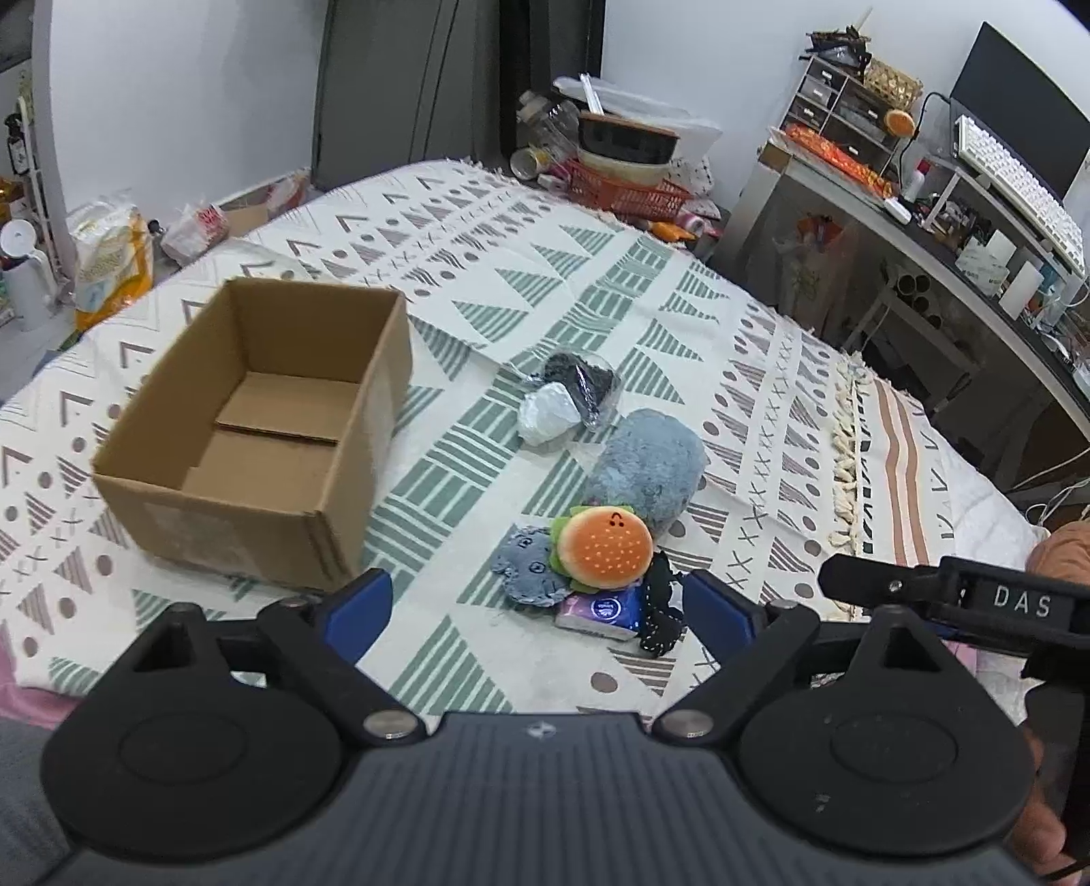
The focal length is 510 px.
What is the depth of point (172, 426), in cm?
28.2
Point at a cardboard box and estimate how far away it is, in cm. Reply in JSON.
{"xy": [244, 459], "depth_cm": 33.3}
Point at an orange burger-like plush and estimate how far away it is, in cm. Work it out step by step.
Location: (603, 546)
Edges: (601, 506), (601, 589)
Size in the image = 589 - 506 = 83 px
Physical size ≈ 4.9 cm
Distance from the camera = focal length · physical size / size in the image = 510 · 4.9 / 83 = 30.1 cm
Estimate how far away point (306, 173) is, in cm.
137.9
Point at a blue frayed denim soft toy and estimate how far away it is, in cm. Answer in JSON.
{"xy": [520, 558], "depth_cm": 31.4}
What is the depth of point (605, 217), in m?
0.704
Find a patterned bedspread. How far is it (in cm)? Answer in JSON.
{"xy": [819, 459], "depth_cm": 48.6}
